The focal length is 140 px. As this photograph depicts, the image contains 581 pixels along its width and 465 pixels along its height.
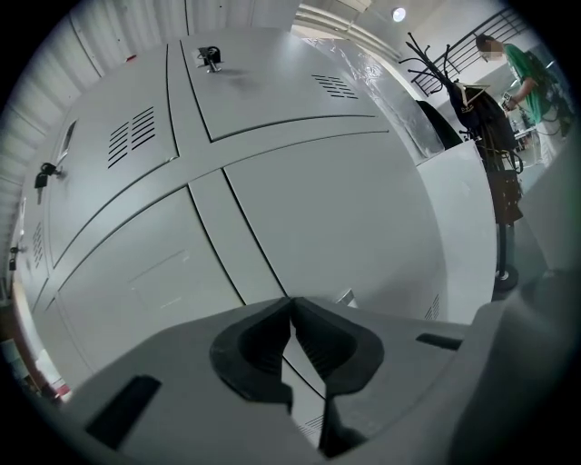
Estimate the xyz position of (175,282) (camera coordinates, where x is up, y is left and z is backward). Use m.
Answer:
(-0.039, 0.088, -0.081)

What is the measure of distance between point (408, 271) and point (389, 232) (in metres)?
0.07

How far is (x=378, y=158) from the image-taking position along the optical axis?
0.494 ft

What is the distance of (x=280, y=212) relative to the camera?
10.9 cm

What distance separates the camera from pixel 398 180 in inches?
6.26

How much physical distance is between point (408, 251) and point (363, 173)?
0.12 metres

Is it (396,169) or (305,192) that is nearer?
(305,192)

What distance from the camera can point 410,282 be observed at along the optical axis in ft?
0.49

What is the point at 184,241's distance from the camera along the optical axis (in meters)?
0.09

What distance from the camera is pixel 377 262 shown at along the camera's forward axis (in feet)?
0.43

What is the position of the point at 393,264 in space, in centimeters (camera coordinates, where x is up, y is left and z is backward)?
(-4.1, -12.2, -14.0)

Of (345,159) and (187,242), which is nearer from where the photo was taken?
(187,242)

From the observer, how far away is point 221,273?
0.303 feet

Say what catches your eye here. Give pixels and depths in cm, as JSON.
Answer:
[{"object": "handle", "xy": [344, 297], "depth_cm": 12.9}, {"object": "door", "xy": [344, 218], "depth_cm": 12.5}]

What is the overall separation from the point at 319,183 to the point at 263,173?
5.0cm

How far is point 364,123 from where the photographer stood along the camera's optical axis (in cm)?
15.4

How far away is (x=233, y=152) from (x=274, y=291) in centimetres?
12.1
